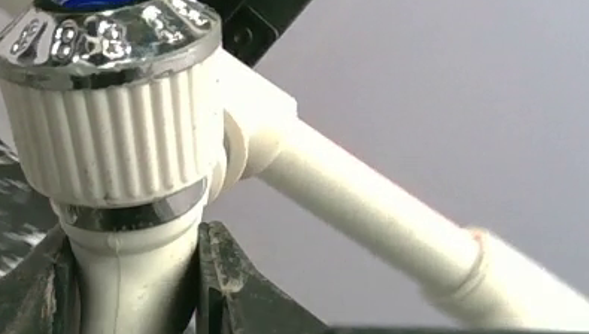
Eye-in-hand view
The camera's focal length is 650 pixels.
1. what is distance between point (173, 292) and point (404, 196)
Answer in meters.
0.140 meters
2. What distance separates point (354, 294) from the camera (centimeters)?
74.2 centimeters
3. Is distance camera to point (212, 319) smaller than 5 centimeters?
Nope
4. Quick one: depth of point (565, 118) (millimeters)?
662 millimeters
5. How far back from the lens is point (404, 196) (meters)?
0.243 meters
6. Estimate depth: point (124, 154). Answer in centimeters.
9.8 centimeters
